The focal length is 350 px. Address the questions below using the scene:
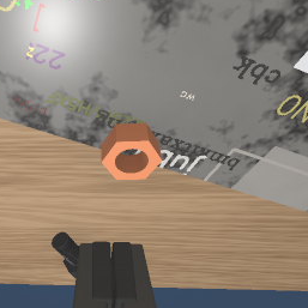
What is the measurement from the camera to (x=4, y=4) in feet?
0.633

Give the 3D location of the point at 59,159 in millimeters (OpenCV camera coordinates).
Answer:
(-78, 5, 276)

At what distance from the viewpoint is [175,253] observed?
1.273ft

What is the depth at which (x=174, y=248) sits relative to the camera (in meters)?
0.381

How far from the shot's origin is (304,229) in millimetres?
375

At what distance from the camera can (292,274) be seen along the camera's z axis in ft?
1.442

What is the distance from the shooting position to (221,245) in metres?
0.383

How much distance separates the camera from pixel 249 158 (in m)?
0.299

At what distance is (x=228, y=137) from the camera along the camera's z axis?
0.921ft

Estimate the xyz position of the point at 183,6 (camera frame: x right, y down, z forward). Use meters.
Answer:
(0.014, -0.080, 0.211)

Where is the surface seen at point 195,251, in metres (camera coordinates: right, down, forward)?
(0.044, 0.108, 0.388)

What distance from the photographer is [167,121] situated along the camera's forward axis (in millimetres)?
263
